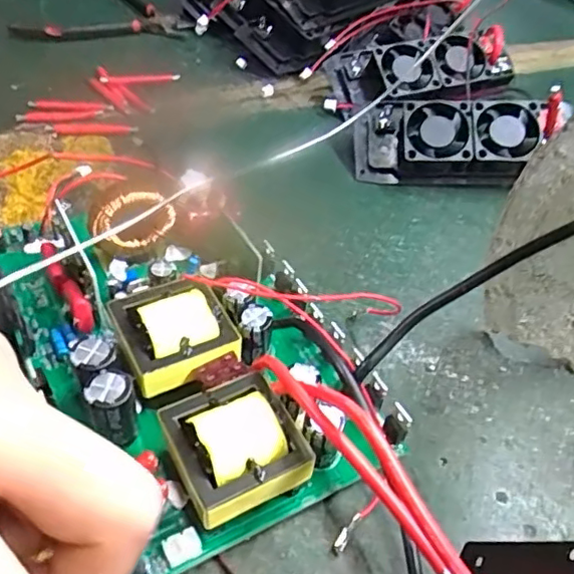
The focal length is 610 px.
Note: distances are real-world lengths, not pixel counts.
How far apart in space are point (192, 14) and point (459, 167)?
0.959 ft

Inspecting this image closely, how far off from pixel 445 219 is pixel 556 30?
1.243 ft

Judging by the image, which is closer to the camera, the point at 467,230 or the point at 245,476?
the point at 245,476

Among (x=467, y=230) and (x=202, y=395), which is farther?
(x=467, y=230)

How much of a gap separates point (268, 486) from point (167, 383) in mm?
62

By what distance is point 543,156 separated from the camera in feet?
0.806

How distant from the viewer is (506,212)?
27.2cm

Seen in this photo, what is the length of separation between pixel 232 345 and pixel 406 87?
26.2cm

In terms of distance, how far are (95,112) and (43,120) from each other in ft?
0.115

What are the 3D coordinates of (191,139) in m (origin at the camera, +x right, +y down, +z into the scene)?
(-0.067, -0.103, 0.427)

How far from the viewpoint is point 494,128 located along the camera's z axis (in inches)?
14.64

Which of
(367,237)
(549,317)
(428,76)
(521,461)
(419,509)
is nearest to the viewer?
(419,509)

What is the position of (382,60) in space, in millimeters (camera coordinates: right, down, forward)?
(68, -161, 436)

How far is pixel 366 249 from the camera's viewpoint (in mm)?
346

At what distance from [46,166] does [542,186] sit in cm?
28.5

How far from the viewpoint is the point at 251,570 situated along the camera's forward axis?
0.225 metres

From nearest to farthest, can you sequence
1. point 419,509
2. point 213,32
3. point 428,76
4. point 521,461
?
1. point 419,509
2. point 521,461
3. point 428,76
4. point 213,32

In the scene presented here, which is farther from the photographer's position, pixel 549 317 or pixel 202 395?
pixel 549 317

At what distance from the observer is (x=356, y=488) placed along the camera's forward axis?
0.809 ft

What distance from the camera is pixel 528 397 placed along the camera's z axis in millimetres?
283

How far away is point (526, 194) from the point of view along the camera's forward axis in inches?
10.23

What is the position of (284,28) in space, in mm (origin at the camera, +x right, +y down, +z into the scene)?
(-2, -202, 479)

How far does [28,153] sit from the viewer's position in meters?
0.390
